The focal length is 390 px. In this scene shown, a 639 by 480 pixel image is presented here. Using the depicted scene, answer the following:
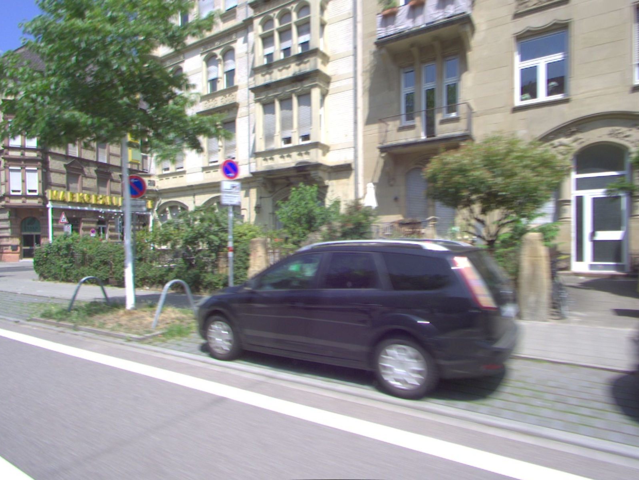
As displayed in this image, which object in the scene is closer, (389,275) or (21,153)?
(389,275)

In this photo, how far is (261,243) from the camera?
10681 mm

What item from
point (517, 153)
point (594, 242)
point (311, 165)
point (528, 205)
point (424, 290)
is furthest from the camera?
point (311, 165)

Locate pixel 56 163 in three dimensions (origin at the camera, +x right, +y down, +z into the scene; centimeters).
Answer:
(-2314, -651, 3581)

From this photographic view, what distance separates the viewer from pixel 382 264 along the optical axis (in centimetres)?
421

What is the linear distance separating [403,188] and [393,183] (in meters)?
0.42

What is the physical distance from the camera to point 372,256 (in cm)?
421

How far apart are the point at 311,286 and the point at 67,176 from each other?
39694 mm

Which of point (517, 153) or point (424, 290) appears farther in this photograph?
point (517, 153)

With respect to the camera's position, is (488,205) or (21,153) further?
(21,153)

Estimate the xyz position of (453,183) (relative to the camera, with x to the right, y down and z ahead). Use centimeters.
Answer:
(272, -110, 785)

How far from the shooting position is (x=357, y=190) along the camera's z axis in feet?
51.3

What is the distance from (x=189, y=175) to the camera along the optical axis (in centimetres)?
2144

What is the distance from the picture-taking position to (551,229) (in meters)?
11.8

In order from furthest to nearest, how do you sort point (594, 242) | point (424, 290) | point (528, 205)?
1. point (594, 242)
2. point (528, 205)
3. point (424, 290)

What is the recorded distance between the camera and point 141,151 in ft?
27.1

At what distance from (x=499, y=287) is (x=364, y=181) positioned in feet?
39.4

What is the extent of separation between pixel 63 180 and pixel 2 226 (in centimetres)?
612

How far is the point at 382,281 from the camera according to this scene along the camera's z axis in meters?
3.99

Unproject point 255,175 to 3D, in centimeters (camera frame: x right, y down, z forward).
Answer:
(-279, -273, 1736)

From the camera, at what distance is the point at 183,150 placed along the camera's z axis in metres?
7.80

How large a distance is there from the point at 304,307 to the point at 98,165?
137 feet

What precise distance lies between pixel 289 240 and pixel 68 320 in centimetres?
644
